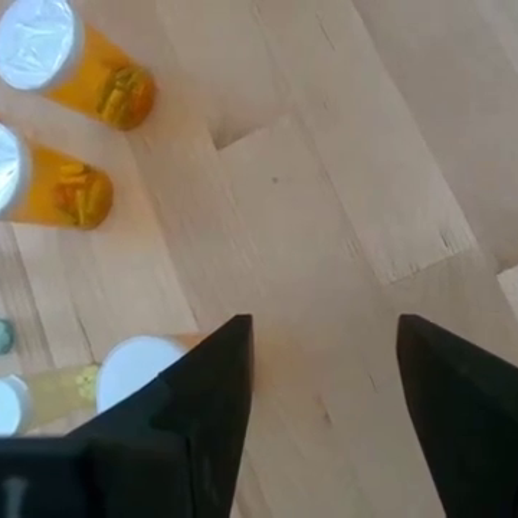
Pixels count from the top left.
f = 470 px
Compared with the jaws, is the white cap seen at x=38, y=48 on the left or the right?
That's left.
